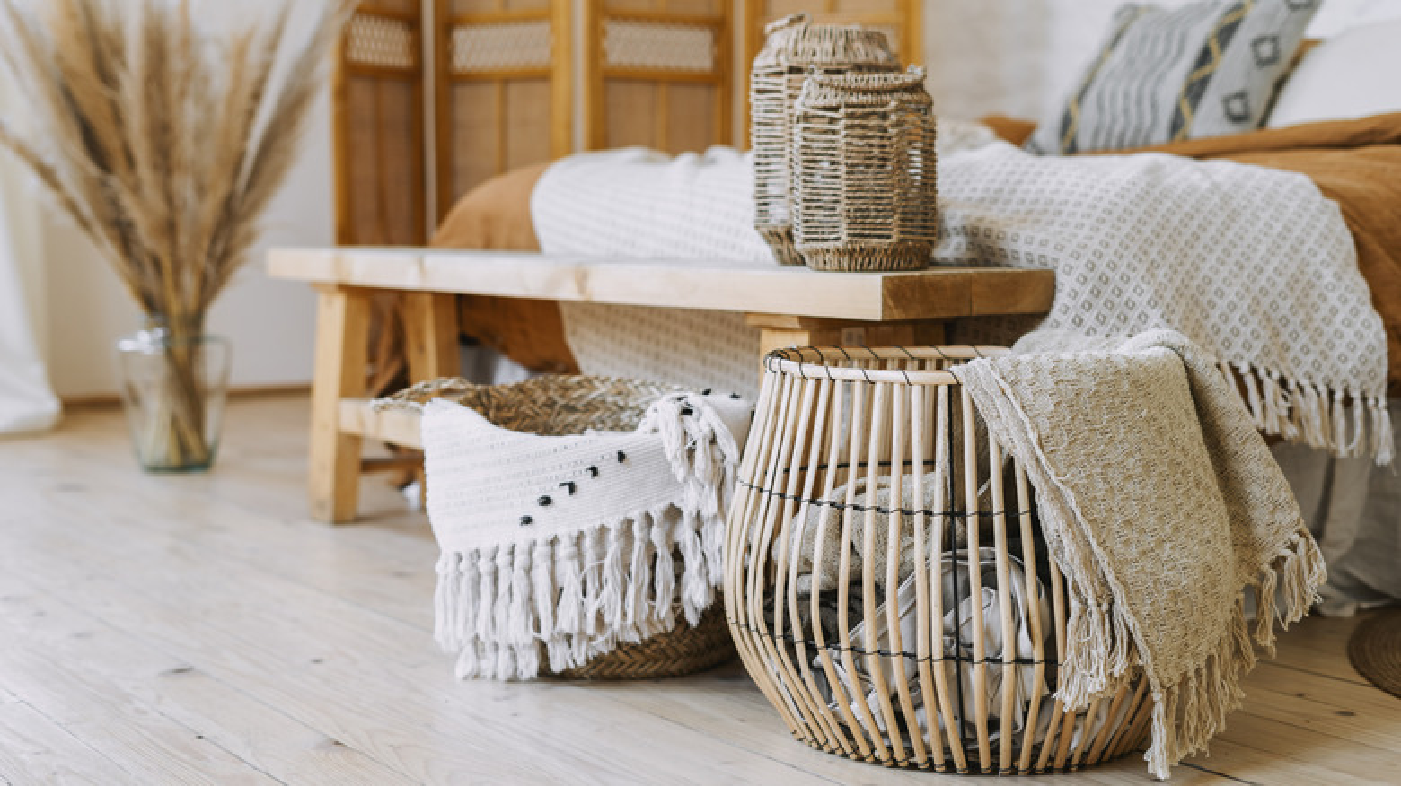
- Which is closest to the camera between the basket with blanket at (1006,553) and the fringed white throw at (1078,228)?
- the basket with blanket
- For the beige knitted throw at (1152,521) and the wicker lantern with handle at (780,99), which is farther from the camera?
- the wicker lantern with handle
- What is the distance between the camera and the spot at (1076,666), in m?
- 2.31 metres
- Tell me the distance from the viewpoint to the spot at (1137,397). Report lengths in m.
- 2.36 metres
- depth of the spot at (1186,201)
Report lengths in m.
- 2.99 metres
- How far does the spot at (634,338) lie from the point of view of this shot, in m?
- 3.56 metres
